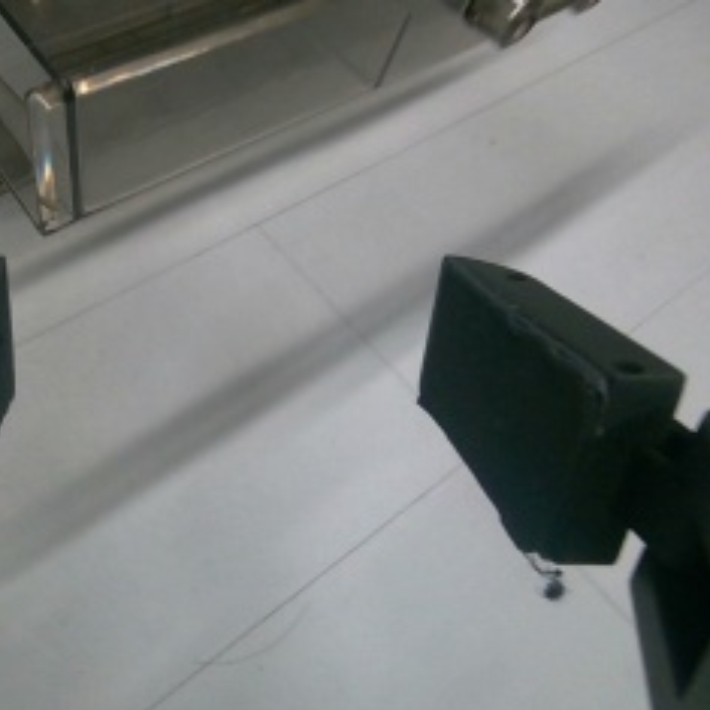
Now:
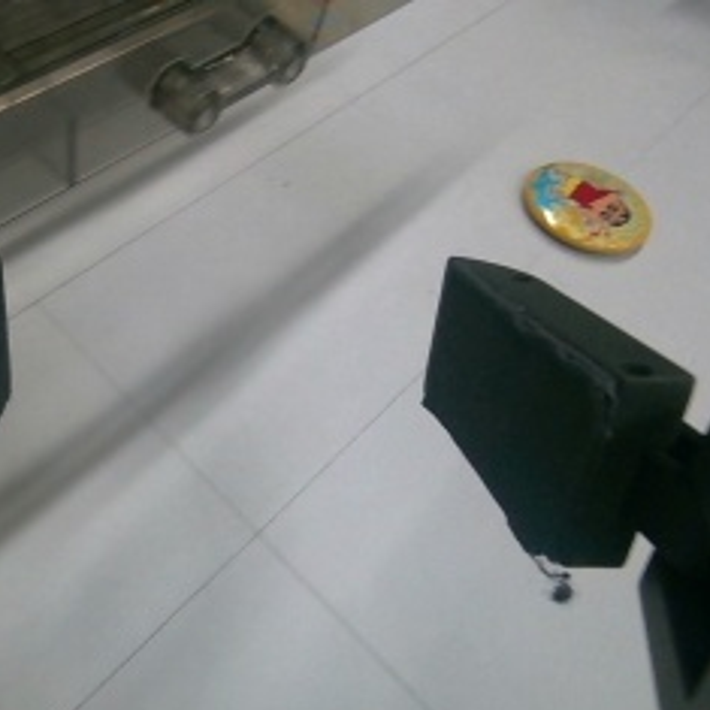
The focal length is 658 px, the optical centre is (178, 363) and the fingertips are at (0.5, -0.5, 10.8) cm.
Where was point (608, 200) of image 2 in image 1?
out of view
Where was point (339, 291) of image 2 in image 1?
[547, 247]
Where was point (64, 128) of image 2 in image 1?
[402, 20]
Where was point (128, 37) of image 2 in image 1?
out of view
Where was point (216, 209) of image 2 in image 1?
[427, 158]
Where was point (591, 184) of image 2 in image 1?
out of view
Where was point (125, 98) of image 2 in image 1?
[440, 7]
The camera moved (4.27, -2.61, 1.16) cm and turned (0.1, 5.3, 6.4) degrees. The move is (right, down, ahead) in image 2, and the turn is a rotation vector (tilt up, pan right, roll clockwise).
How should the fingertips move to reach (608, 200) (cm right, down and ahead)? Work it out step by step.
Match in image 1: out of view, so can't triangulate
Estimated depth: about 23.0 cm
Right of the camera: about 15.2 cm
Down from the camera: about -5.7 cm
From the fingertips = (right, down, depth) - fingertips = (15.2, -5.7, 23.0) - (0.5, -0.5, 10.8) = (14.7, -5.2, 12.2) cm
Between the fingers? no
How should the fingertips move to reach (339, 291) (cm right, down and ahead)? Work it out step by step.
Match in image 1: (547, 247)
Lens distortion: small
Corrected for the turn = (547, 247) rotated by (-0.1, -5.3, -6.4) degrees = (457, 218)
Parallax in x = 457 - 339 = 118 px
Pixels from centre = 457 - 178 = 279 px
Depth = (focal length * move right - pixels from centre * move ahead) / parallax = (658 * 4.27 - 279 * 1.16) / 118 = (2809.66 - 323.64) / 118 = 2486.02 / 118 = 21.1 cm
Right of the camera = (x - centre x) * depth / focal length = (339 - 178) * 21.1 / 658 = 5.2 cm
Down from the camera = (y - centre y) * depth / focal length = (291 - 363) * 21.1 / 658 = -2.3 cm
From the fingertips = (right, down, depth) - fingertips = (5.2, -2.3, 21.1) - (0.5, -0.5, 10.8) = (4.7, -1.8, 10.3) cm
Between the fingers? no
